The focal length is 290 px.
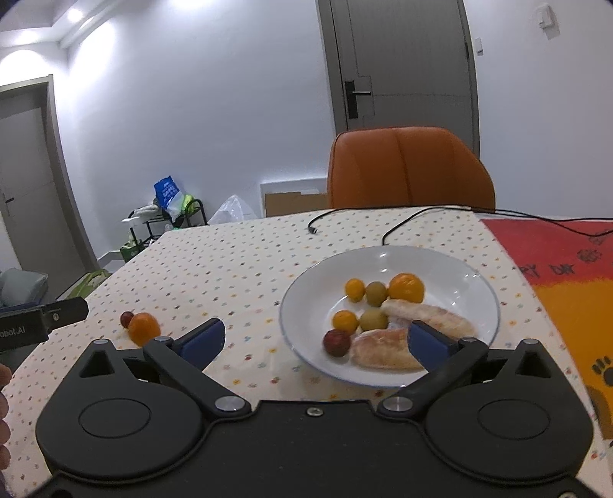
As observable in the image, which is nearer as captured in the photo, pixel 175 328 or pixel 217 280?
pixel 175 328

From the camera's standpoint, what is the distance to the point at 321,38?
132.1 centimetres

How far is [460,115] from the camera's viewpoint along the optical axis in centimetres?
139.6

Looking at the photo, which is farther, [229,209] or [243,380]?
[229,209]

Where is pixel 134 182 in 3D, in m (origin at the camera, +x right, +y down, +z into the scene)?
(-1.458, -0.574, 1.937)

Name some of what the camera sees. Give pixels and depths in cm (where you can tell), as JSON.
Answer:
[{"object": "red fruit", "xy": [336, 343], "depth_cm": 23.8}, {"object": "black cable", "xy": [350, 208]}, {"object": "white plate", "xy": [452, 264], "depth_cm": 29.3}, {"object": "orange chair", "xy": [408, 168], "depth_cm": 70.0}]

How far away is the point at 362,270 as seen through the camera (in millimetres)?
332

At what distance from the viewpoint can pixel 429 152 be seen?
26.93 inches

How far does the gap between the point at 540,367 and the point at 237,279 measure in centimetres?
38.0

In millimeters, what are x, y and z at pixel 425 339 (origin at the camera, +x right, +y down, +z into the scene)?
(45, 36, 109)

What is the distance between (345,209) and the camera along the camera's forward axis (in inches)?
22.82

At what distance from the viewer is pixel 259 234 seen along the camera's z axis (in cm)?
53.0

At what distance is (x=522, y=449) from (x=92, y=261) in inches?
119.08

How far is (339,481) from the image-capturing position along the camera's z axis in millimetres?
36

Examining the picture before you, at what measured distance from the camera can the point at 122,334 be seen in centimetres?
30.4

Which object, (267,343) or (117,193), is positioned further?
(117,193)

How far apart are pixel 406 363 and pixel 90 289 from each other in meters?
2.62

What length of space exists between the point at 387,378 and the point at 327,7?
183.6 centimetres
